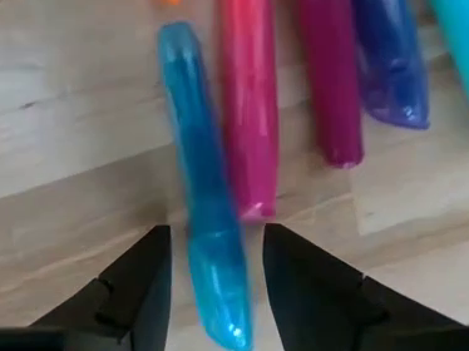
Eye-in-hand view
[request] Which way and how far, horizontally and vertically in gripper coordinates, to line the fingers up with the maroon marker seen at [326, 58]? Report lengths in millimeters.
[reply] Right: 24 mm, up: 47 mm
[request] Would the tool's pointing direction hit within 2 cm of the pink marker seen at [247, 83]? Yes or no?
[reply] No
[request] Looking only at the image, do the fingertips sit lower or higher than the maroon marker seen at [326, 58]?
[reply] Lower
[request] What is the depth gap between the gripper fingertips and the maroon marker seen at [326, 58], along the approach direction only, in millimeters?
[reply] 6 mm
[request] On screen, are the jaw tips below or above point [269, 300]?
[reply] Above
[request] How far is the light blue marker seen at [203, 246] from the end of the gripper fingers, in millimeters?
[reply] 7 mm
